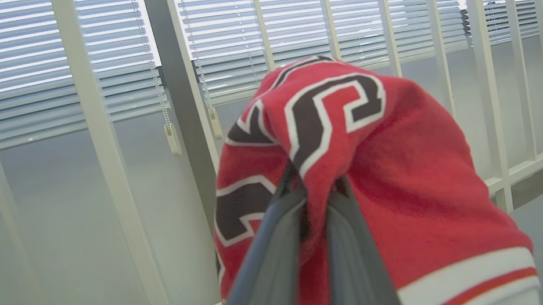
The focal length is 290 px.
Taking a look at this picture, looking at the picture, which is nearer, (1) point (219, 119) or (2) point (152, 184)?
(1) point (219, 119)

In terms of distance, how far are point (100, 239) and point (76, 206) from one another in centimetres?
11.5

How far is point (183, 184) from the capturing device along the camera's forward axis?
0.915 meters

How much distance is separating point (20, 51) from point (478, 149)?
4.606ft

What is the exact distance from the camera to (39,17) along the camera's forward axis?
642 millimetres

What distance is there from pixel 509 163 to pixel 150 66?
1.323 metres

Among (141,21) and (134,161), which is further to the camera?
(134,161)

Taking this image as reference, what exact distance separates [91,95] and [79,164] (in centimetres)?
31.4

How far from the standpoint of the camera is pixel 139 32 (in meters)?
0.706

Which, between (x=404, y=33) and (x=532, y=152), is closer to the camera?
(x=404, y=33)

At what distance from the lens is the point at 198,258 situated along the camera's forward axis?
37.50 inches

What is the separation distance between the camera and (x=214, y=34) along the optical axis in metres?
0.716

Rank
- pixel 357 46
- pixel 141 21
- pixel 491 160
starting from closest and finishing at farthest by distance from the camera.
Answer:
pixel 141 21 < pixel 357 46 < pixel 491 160

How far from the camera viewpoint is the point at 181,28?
0.663 m

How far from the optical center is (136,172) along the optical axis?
87.2 cm

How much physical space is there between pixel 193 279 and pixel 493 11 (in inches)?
55.45

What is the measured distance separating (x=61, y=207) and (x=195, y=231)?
36.2cm

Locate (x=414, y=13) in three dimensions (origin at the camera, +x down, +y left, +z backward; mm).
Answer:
(-453, -465, -845)

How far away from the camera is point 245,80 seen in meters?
0.762

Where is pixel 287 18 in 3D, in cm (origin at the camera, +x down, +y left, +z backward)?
(-36.8, -4.5, -75.4)

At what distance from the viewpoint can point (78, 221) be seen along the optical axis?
848 mm

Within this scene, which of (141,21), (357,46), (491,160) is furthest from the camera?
(491,160)

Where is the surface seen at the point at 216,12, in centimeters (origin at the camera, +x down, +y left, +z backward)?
(-35.4, 13.7, -71.0)
